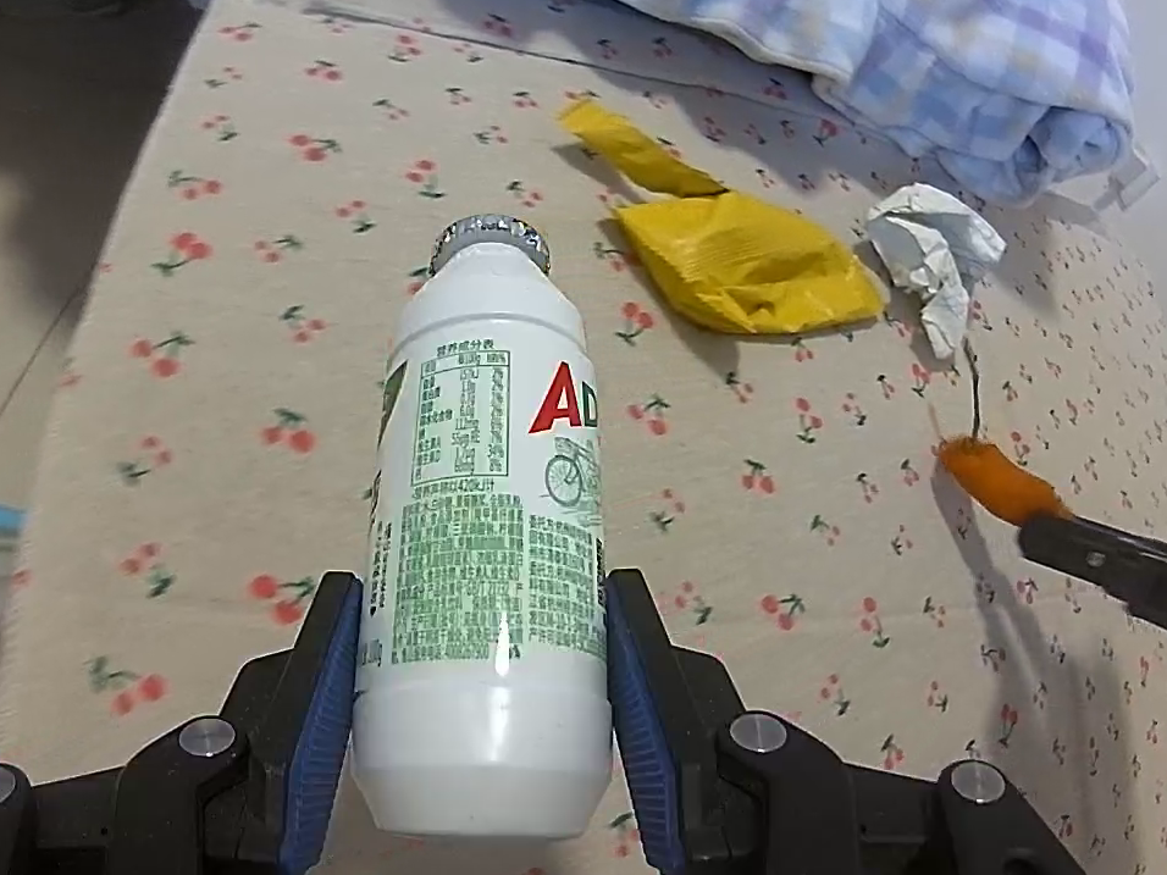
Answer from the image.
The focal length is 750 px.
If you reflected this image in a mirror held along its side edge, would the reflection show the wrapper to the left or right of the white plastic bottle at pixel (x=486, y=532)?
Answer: left
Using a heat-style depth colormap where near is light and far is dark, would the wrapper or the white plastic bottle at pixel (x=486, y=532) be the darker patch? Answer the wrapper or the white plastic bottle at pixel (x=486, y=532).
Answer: the wrapper
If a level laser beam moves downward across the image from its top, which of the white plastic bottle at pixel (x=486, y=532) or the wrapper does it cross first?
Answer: the wrapper
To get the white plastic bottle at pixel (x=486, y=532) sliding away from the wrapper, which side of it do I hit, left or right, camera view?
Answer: right
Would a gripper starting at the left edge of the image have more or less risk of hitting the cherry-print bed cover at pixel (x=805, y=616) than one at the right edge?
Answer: less
